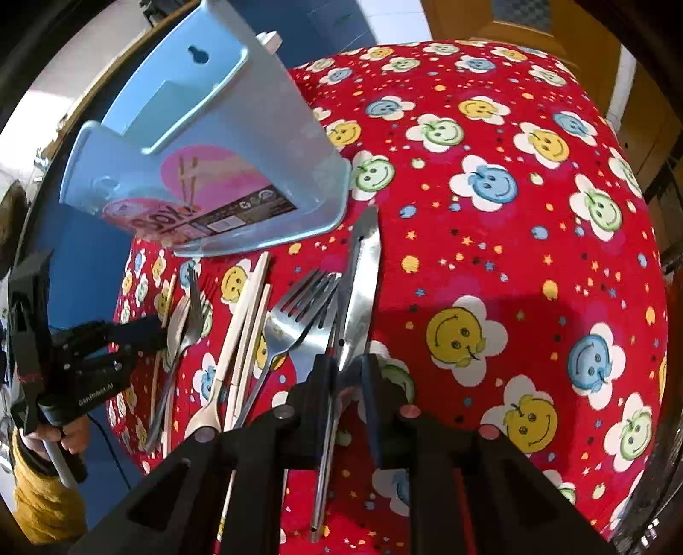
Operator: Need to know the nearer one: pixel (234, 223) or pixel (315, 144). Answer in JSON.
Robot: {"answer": "pixel (315, 144)"}
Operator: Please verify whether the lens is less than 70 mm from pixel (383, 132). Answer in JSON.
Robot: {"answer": false}
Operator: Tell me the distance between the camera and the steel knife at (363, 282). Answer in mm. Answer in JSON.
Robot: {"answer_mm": 132}
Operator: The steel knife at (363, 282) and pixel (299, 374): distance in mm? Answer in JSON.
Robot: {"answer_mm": 60}
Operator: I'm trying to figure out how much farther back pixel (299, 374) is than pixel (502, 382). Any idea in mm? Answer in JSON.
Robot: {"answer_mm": 39}
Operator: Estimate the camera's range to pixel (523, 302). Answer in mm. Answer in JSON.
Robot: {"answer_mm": 102}
